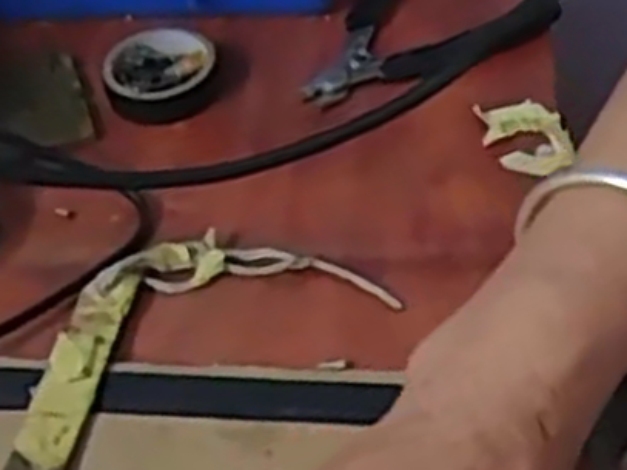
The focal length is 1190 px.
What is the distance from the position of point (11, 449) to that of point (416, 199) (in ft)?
0.554

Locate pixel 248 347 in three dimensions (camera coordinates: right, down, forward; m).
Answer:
(-0.022, 0.038, 0.409)

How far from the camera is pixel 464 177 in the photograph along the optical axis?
454 millimetres

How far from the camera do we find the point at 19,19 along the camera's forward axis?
0.549m

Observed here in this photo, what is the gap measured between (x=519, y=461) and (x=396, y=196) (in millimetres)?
206

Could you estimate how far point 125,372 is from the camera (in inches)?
15.85

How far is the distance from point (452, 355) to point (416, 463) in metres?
0.051

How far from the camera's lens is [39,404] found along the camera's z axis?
0.394 m

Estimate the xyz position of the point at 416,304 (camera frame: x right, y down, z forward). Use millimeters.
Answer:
(36, 24, 413)

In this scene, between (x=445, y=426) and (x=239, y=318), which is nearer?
(x=445, y=426)

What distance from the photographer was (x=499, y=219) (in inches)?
17.07

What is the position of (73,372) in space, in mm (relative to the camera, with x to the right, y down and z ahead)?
(-78, 45, 400)

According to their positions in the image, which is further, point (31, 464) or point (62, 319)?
point (62, 319)

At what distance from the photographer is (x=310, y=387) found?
39.1 cm

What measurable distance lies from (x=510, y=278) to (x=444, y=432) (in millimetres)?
64

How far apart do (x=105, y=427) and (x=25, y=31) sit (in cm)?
23.0

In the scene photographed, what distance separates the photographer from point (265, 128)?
1.615 feet

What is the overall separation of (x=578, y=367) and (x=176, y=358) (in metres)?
0.168

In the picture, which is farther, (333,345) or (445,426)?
(333,345)

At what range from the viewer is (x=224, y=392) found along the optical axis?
394 mm

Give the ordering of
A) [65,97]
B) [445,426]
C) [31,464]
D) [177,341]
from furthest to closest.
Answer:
[65,97]
[177,341]
[31,464]
[445,426]

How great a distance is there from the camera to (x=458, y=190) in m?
0.450

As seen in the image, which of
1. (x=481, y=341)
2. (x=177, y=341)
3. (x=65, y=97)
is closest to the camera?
(x=481, y=341)
